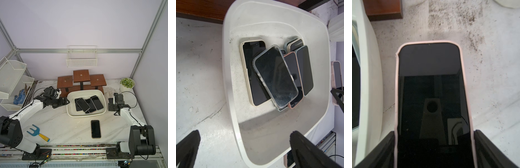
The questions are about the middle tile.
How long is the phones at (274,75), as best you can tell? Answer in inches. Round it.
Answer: 6 in
